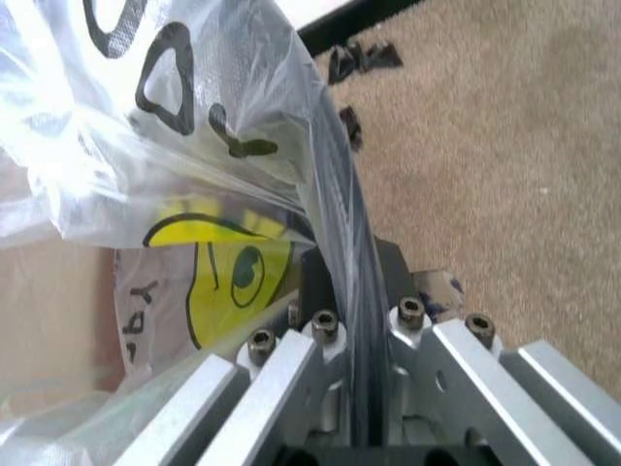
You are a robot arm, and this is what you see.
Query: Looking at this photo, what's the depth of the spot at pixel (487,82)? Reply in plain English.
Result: In camera coordinates, the spot at pixel (487,82) has a depth of 18.0 in.
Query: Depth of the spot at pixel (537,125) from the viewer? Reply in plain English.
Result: The picture puts the spot at pixel (537,125) at a depth of 16.4 in.
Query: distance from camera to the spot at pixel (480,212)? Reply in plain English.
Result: From the lens, the spot at pixel (480,212) is about 16.5 in away.
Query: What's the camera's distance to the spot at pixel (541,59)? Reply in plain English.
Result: The estimated depth of the spot at pixel (541,59) from the camera is 16.9 in.
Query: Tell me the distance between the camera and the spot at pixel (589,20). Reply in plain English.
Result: Relative to the camera, the spot at pixel (589,20) sits at a depth of 16.3 in.
